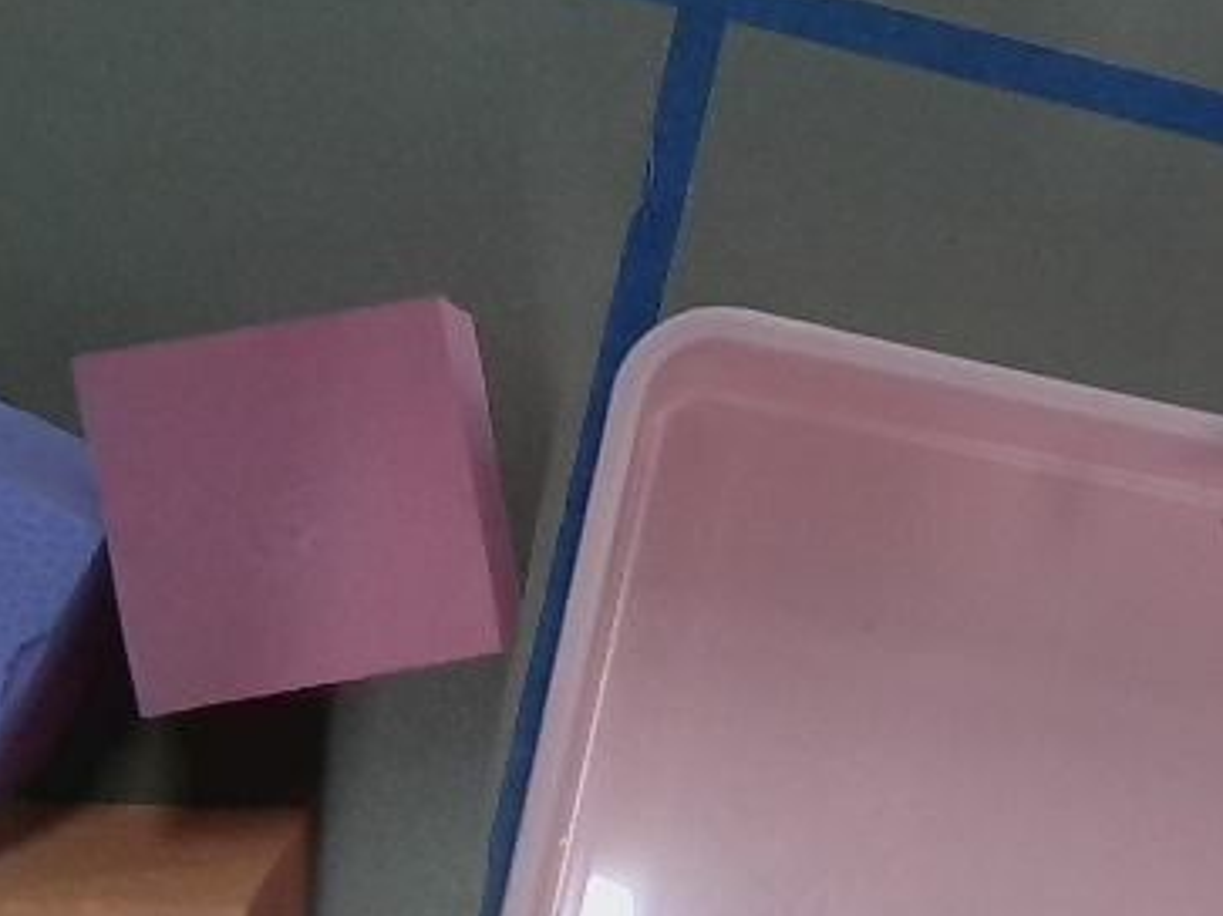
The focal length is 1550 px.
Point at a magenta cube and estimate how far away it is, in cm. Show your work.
Position in the image: (298, 469)
Endpoints: (269, 326), (333, 680)
Size in pixels = sqrt((333 - 269)^2 + (680 - 326)^2) = 360 px
Real size ≈ 5.7 cm
Depth = focal length * real size / size in pixels = 1550 * 5.7 / 360 = 24.5 cm
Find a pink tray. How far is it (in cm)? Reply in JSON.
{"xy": [1137, 863], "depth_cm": 32.4}
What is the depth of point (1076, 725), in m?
0.32
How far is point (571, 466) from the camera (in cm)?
30.8
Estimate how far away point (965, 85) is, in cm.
30.9
